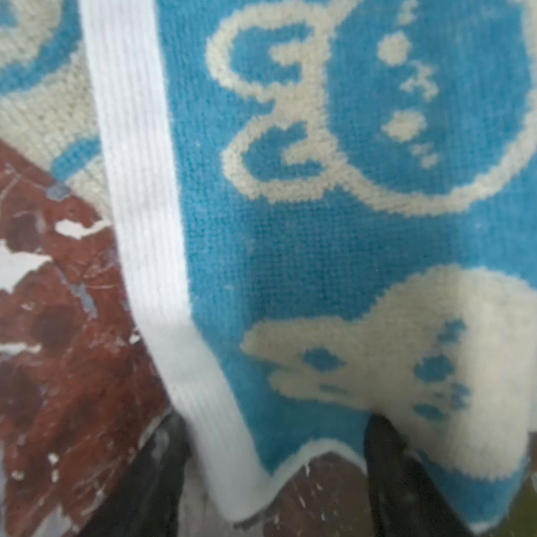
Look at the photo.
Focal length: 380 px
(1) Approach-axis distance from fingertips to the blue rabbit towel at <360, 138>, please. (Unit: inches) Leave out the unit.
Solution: 0.4
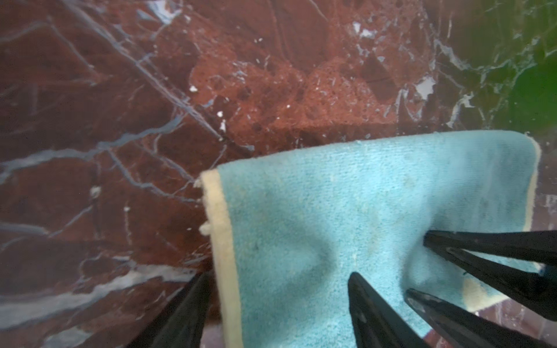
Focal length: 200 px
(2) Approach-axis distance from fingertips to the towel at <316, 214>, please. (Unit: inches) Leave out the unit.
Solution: 0.6
